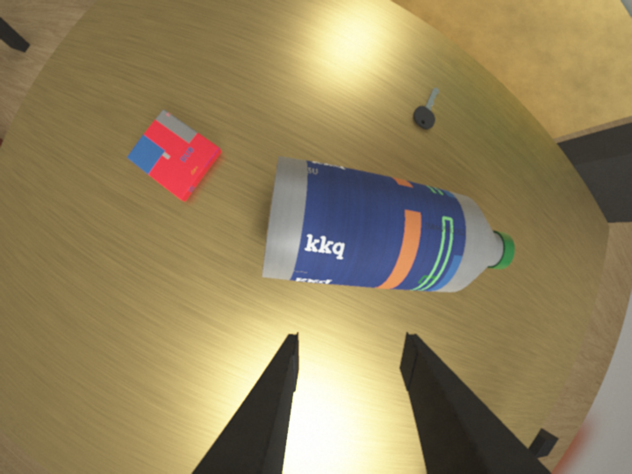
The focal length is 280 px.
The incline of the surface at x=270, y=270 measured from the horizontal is 58 degrees.
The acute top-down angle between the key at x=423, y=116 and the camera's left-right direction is 61 degrees.
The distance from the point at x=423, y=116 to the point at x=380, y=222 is 5.4 in.
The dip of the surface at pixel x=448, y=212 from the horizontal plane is 24 degrees.
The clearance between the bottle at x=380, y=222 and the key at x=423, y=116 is 2.6 in.
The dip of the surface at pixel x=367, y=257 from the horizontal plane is 27 degrees.
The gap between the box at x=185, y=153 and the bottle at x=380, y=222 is 1.7 in.
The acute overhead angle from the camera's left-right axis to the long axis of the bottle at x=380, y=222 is 7 degrees.
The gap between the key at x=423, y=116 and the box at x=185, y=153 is 6.2 in.
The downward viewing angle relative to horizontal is 79 degrees.
